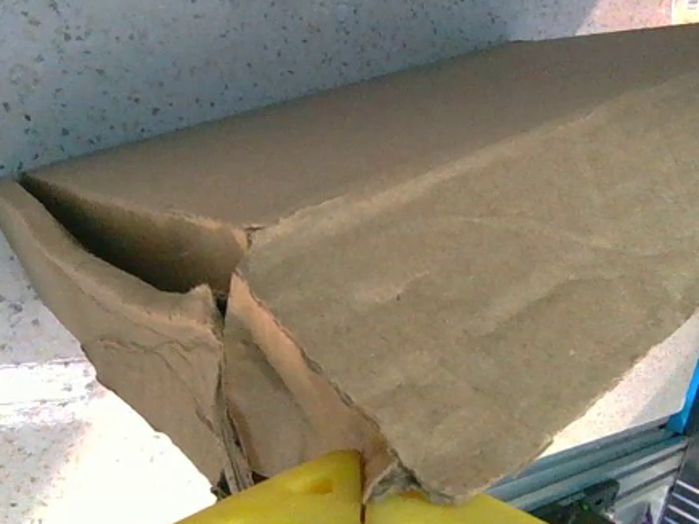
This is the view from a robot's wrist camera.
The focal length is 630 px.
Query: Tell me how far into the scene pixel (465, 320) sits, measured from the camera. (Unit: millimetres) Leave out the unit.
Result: 101
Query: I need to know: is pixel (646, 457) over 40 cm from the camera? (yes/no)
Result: Yes
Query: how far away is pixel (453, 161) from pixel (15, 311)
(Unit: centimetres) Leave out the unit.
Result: 17.7
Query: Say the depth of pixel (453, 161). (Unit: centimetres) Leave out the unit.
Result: 13.1
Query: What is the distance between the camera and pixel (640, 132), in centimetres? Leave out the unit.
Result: 15.5
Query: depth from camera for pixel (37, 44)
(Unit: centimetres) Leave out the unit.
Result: 20.9
